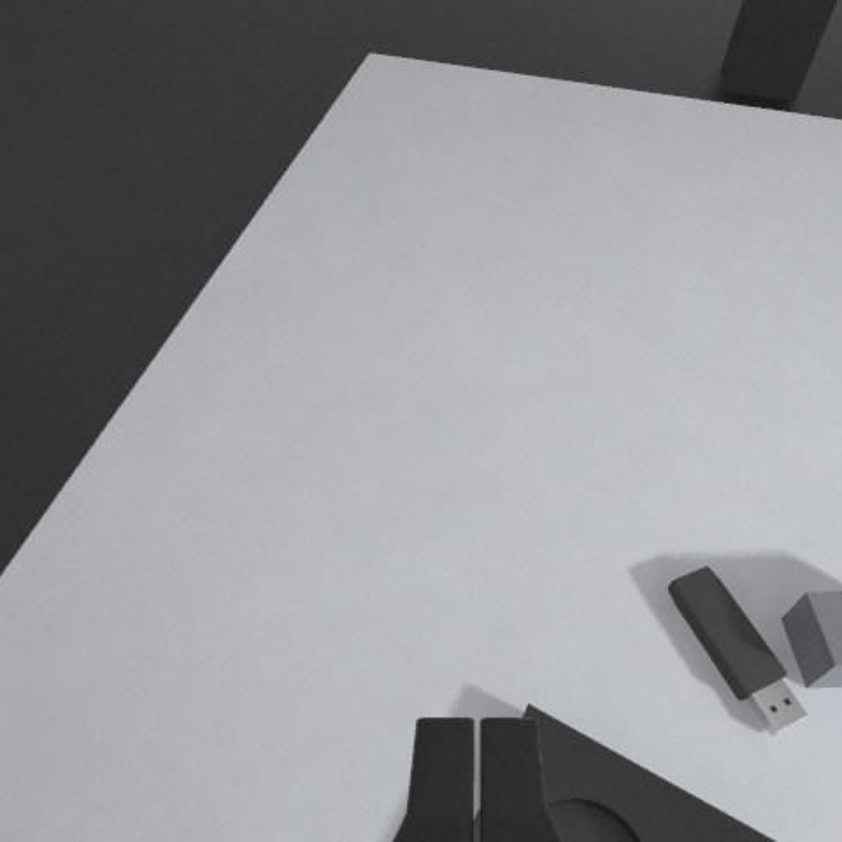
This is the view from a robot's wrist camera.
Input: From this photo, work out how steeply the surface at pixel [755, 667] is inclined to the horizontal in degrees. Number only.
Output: 0
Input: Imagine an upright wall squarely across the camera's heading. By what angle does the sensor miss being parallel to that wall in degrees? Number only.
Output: 50
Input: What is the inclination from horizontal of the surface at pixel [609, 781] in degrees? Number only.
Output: 0
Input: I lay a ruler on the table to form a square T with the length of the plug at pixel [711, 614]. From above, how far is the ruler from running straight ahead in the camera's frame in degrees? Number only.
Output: 69
